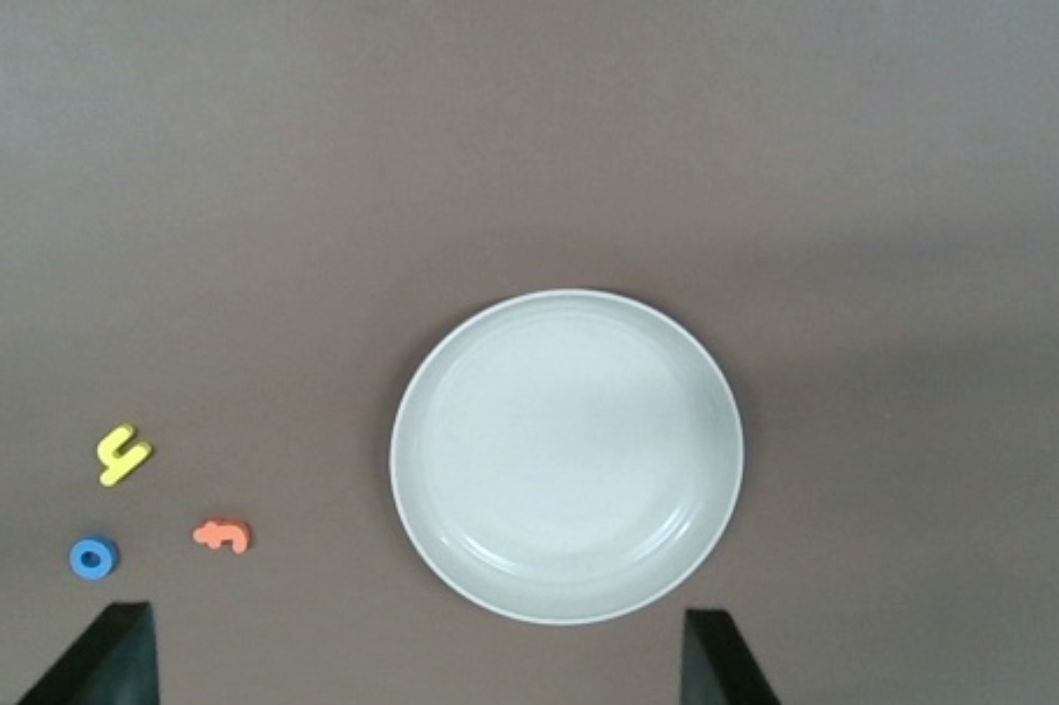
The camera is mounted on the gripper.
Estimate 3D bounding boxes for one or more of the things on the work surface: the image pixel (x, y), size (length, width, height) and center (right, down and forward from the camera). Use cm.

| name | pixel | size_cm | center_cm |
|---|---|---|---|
| white plate | [562, 457] | [19.4, 19.3, 1.7] | [2.1, 6.2, 52.6] |

